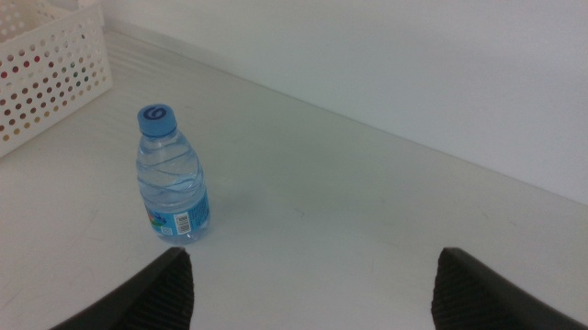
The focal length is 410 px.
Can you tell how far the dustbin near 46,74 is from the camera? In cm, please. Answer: Maybe 55 centimetres.
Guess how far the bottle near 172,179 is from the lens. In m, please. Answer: Around 0.40 metres.
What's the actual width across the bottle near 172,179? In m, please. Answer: Approximately 0.06 metres.
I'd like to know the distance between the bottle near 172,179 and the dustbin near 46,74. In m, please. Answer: I'd say 0.29 metres.
